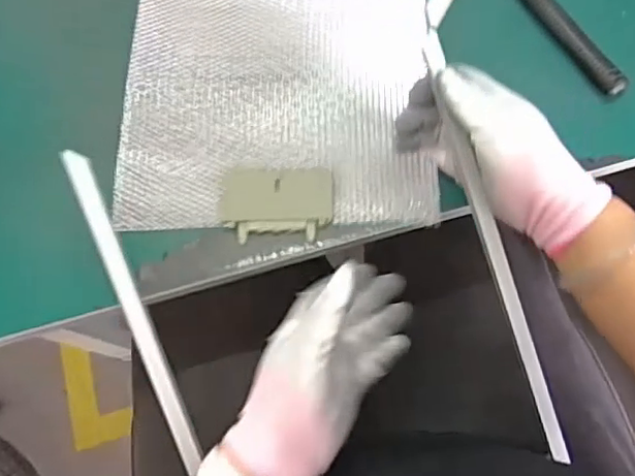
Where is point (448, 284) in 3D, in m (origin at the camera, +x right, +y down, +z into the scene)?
(0.121, 0.042, 0.580)

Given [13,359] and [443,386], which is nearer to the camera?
[443,386]

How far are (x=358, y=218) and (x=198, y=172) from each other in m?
0.132

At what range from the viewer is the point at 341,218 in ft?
1.625

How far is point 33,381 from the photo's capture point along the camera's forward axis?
1.172m

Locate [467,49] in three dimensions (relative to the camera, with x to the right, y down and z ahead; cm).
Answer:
(12.6, -15.9, 51.4)

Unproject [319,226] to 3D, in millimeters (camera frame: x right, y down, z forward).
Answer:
(2, -9, 494)

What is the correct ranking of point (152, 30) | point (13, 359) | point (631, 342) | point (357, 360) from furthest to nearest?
1. point (13, 359)
2. point (152, 30)
3. point (357, 360)
4. point (631, 342)

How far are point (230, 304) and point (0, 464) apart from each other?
1.856 ft

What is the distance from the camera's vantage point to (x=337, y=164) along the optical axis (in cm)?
50.9

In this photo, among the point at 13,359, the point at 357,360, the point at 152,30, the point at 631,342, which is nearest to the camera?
the point at 631,342

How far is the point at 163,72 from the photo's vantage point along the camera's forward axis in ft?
1.750

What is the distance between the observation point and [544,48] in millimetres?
512

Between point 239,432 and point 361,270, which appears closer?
point 239,432

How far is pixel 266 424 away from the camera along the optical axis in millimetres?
401

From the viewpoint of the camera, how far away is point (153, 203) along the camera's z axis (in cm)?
50.9

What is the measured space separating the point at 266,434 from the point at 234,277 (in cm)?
13.9

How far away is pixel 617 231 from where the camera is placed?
1.266 ft

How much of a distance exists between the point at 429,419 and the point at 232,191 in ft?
0.892

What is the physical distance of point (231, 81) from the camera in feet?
1.749

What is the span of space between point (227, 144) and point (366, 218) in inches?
5.05

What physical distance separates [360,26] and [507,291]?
260mm
